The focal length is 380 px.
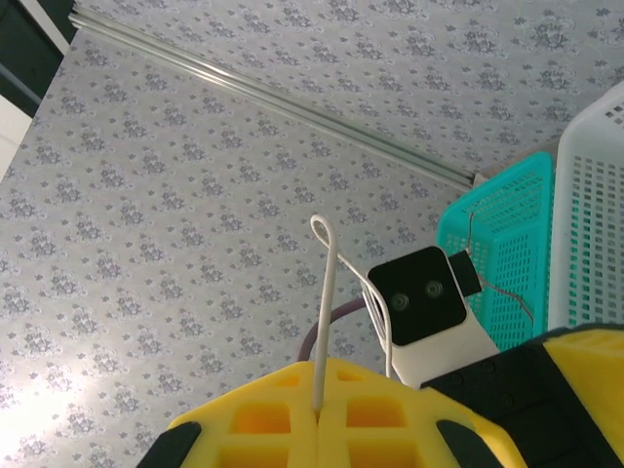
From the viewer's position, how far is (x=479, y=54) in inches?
21.96

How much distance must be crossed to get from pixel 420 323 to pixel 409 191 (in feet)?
2.509

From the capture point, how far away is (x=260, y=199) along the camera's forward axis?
84.1 cm

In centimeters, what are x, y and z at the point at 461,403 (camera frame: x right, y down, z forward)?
(6.5, 7.3, 16.5)

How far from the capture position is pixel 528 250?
0.616m

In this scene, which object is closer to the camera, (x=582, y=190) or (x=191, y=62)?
(x=582, y=190)

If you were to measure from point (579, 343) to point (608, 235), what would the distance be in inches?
15.21

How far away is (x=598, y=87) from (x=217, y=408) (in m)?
0.686

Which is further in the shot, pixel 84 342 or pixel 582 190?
pixel 84 342

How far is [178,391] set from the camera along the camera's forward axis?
76.2cm

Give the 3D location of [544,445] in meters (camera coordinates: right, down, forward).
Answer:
(0.094, 0.086, 0.153)

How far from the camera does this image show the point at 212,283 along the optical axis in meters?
0.799

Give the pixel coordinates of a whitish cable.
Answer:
[327, 292]

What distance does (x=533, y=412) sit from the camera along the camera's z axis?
0.158 metres

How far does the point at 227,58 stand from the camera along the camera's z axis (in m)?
0.788

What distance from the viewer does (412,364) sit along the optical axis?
0.182 meters

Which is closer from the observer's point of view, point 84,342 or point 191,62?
point 84,342

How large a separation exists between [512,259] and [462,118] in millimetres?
281
